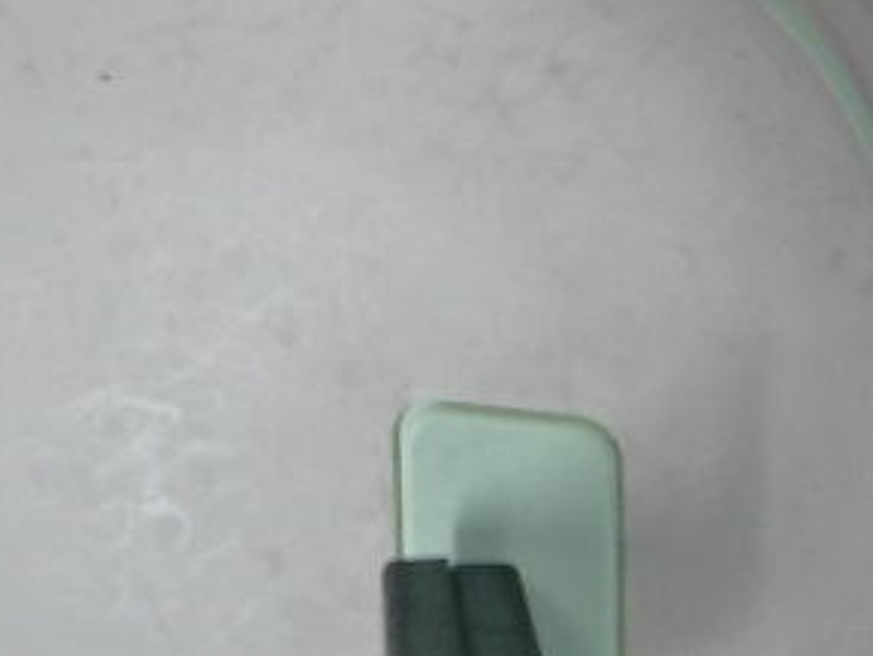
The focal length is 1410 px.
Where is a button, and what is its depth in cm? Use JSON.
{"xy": [524, 491], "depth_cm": 15.5}
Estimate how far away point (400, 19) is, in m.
0.155
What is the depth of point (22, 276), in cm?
17.7
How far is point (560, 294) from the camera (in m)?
0.150
